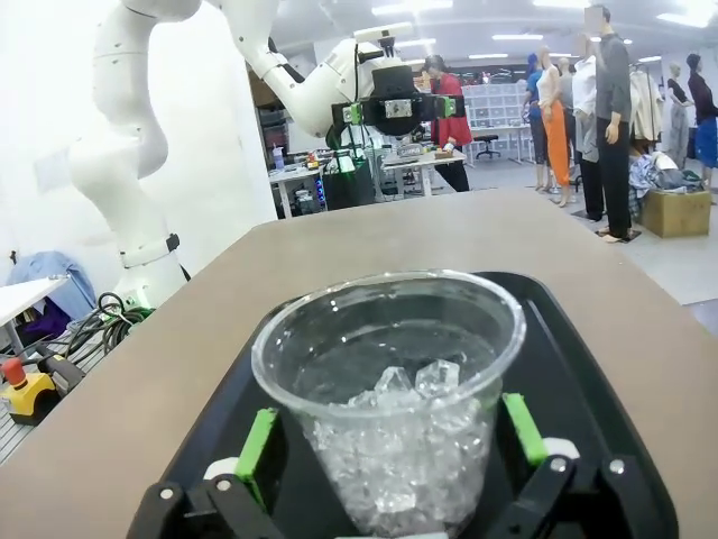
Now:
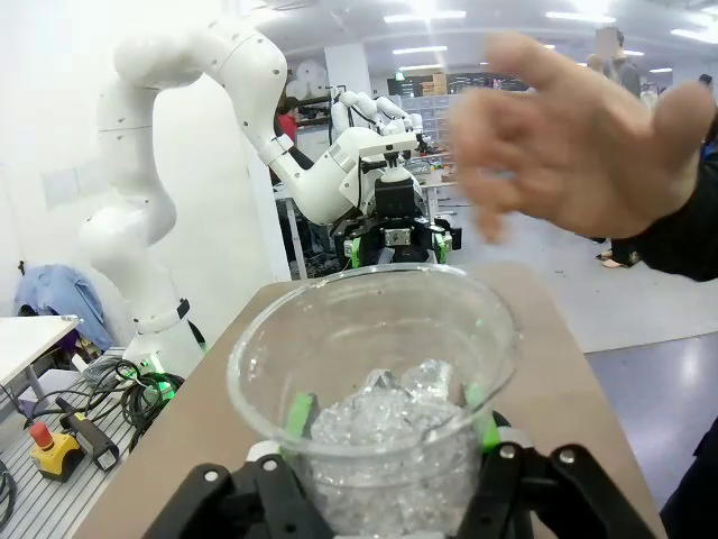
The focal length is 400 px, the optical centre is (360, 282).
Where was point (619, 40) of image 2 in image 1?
[606, 17]
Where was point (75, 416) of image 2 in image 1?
[54, 357]
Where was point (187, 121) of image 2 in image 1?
[180, 96]
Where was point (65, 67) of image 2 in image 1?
[58, 51]
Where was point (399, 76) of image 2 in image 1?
hidden
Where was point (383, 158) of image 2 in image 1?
[379, 47]
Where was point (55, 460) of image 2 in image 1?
[27, 399]
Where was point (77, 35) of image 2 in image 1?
[71, 19]
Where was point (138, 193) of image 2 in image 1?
[130, 122]
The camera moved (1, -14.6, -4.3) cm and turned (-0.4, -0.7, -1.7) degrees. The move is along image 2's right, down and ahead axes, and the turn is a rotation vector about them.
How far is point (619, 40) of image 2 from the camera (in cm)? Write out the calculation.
In image 1: (606, 17)
Lens distortion: too large to triangulate
Estimated depth ≈ 204.6 cm
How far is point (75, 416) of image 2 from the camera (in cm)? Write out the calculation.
In image 1: (54, 357)
Lens distortion: too large to triangulate
Estimated depth ≈ 61.0 cm
